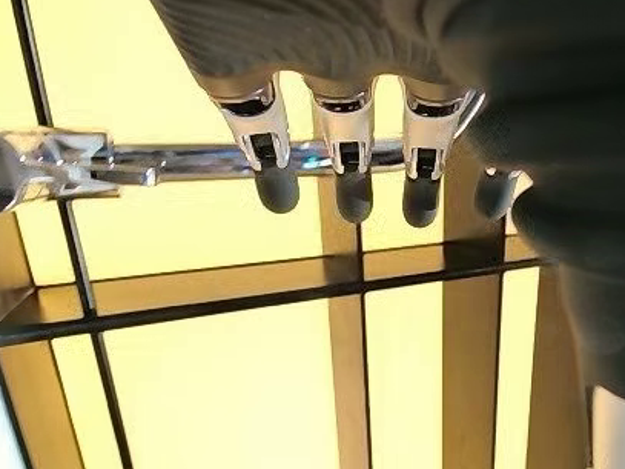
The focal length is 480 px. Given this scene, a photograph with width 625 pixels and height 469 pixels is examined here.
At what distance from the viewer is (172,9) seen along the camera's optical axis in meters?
0.08

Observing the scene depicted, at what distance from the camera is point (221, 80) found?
0.10 m

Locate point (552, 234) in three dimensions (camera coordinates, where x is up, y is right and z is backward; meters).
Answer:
(0.000, 0.030, -0.059)

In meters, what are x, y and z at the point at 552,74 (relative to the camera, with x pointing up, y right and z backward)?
(0.017, 0.026, -0.052)

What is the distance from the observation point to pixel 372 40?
8.3cm

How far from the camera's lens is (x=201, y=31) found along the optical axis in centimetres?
8.5

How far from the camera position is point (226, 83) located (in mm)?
101

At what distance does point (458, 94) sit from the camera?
0.13m

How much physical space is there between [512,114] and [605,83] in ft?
0.04

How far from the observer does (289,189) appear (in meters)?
0.19

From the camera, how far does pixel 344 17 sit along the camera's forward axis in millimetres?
77

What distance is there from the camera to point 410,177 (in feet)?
0.61

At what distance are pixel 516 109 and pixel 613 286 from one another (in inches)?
0.95

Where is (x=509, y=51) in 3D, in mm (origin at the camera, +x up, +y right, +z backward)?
(20, 22, -54)
